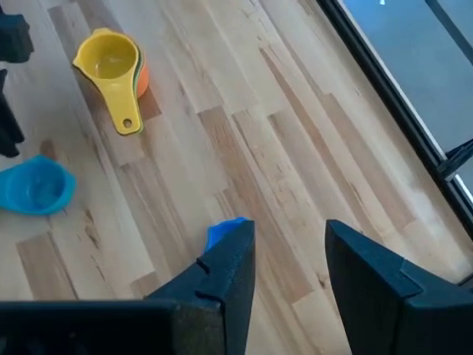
Prompt: Tell me the sideways offset of the light blue measuring cup at pixel (29, 188) relative to the end effector.
Response: left 29.5 cm

Prompt: Tell me the sideways offset of the yellow cup at pixel (107, 54) relative to the end effector.
Response: left 22.0 cm

Prompt: find the forward offset of the yellow cup at pixel (107, 54) from the fingertips along the gripper's pointing direction
Response: ~36.0 cm

Prompt: Point the gripper at the yellow cup at pixel (107, 54): going by the camera picture, up or down?
Response: up

Prompt: How far ahead, along the approach direction, is the light blue measuring cup at pixel (29, 188) from the gripper fingers?
Response: ~25.9 cm

